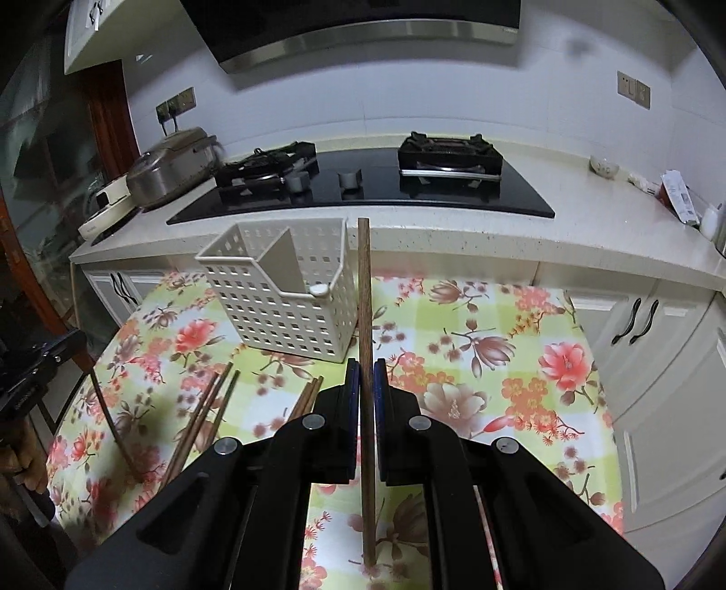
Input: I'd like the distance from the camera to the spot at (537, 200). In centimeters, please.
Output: approximately 38.9 cm
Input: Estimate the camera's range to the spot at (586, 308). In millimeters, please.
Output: approximately 396 mm
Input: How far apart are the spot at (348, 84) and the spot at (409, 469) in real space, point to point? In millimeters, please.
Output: approximately 967 mm
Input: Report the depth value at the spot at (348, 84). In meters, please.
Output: approximately 0.693 m
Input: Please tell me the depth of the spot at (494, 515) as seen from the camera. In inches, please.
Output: approximately 1.9 in
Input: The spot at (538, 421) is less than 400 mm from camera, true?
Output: yep
